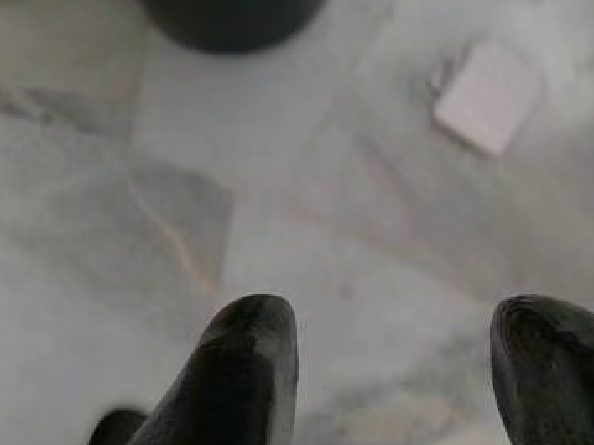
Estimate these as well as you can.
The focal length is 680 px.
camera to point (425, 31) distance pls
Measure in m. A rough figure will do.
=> 0.71 metres
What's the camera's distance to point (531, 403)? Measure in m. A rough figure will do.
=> 0.09 metres
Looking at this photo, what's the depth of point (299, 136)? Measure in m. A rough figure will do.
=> 0.69 metres
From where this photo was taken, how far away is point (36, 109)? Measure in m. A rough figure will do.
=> 0.70 metres
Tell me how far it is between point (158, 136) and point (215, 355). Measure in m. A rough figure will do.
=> 0.64 metres
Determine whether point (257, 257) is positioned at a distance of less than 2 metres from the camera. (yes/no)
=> yes
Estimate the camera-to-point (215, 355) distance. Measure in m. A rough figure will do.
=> 0.07 metres
